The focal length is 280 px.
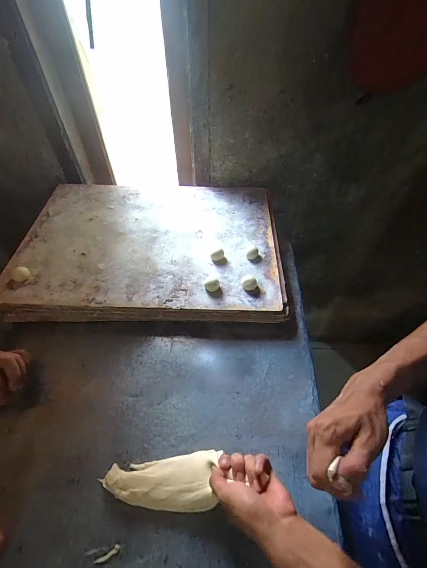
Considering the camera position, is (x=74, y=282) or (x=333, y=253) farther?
(x=333, y=253)

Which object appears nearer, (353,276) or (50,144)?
(50,144)

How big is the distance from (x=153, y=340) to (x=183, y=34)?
72.1 cm

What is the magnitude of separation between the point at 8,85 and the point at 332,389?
5.911 ft

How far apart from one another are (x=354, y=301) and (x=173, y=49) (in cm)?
121.4

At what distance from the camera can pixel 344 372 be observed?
5.085ft

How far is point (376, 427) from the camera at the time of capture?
290 mm

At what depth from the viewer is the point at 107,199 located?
0.795 m

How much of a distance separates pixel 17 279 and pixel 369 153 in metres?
0.981

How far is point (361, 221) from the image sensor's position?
972mm

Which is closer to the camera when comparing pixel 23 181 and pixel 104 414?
pixel 104 414

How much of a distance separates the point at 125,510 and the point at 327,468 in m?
0.310

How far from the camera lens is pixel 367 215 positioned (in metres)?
0.951

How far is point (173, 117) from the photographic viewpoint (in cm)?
87.5

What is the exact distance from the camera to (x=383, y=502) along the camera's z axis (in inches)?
13.87

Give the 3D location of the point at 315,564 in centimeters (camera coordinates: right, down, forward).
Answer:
(10.5, 29.0, 28.8)

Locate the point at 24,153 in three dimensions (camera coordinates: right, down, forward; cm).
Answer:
(-56.9, -39.2, 83.8)

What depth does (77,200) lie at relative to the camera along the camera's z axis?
2.557 feet

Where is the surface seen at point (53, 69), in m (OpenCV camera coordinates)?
(-0.399, -0.537, 0.698)

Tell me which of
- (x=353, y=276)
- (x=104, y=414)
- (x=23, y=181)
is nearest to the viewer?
(x=104, y=414)

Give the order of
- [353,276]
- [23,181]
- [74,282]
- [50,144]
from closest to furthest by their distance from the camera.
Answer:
[74,282] → [50,144] → [23,181] → [353,276]

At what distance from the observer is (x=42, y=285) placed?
23.22 inches

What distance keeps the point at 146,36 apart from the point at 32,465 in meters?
1.051
